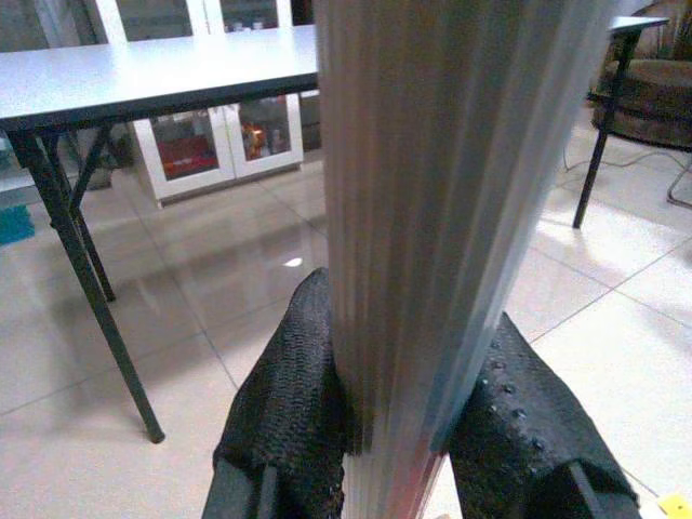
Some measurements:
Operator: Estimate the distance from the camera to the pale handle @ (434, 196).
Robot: approx. 2.0 inches
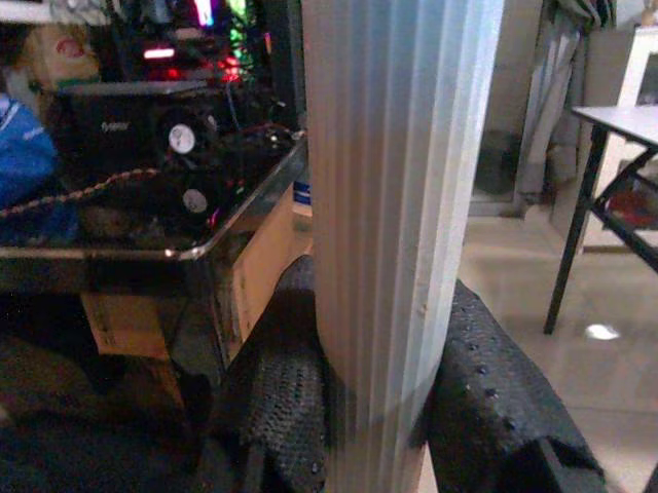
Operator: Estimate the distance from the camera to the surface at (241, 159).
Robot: approx. 32.9 inches
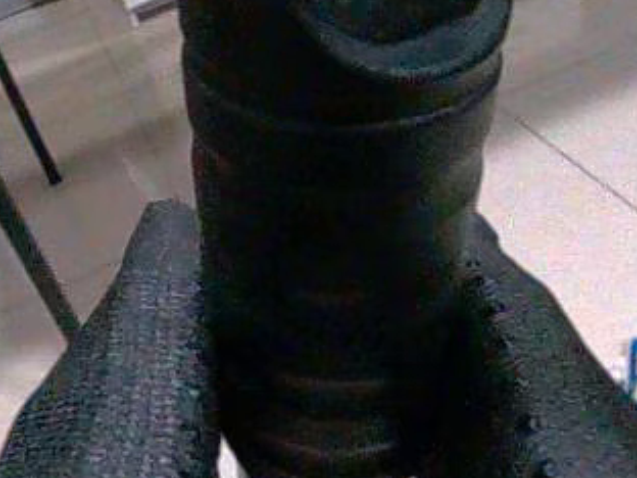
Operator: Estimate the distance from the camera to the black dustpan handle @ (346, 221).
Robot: approx. 2.5 inches
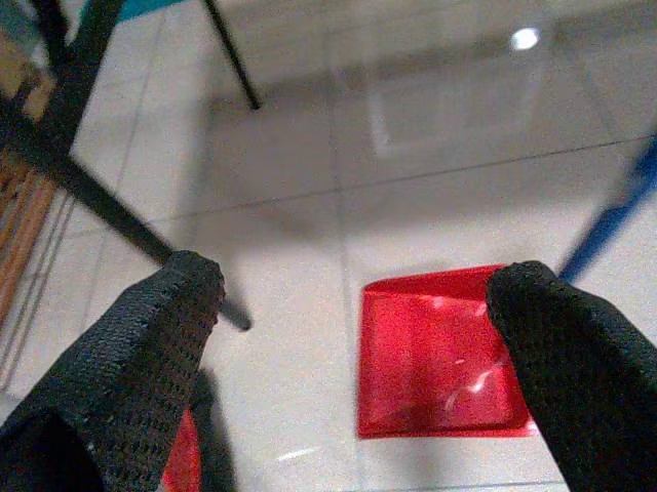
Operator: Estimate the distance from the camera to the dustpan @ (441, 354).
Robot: approx. 27.7 inches
